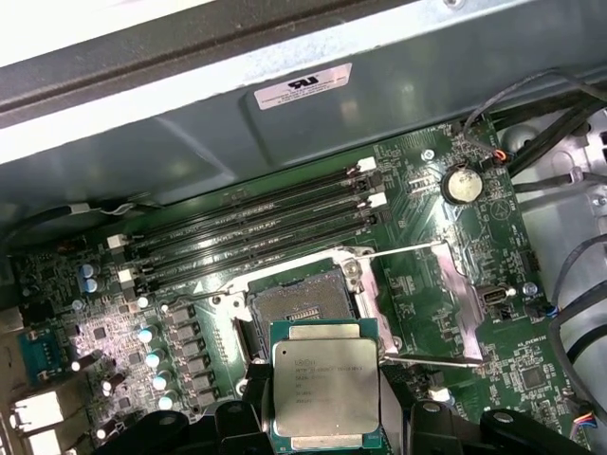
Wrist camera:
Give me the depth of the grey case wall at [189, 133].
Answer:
12.7 centimeters
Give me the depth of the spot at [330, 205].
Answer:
22.3 centimeters
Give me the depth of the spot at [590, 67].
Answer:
20.1 centimeters
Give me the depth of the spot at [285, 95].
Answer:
11.8 centimeters
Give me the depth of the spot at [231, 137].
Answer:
14.3 centimeters
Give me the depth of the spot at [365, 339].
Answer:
15.1 centimeters
